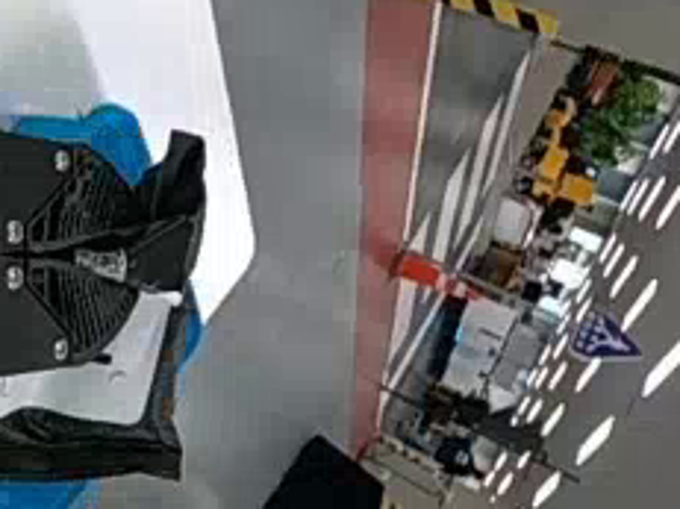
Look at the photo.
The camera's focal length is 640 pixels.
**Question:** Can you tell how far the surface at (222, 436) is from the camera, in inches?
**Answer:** Maybe 131.2 in.

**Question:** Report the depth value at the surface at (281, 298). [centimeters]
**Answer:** Approximately 330.6 cm.

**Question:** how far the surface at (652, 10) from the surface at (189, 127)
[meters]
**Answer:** Approximately 2.067 m.

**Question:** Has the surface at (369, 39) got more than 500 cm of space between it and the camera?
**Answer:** No

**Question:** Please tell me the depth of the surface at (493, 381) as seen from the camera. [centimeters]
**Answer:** 885.1 cm or so.

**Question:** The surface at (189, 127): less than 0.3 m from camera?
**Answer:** No

